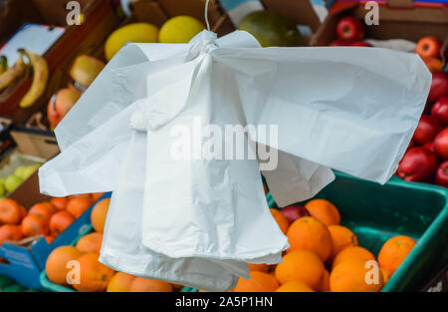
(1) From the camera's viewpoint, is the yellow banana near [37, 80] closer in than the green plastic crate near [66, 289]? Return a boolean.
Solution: False
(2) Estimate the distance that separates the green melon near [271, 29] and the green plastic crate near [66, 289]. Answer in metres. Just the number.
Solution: 0.83
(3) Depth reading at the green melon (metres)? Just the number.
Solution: 1.93
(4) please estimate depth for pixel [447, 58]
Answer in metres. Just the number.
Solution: 1.81
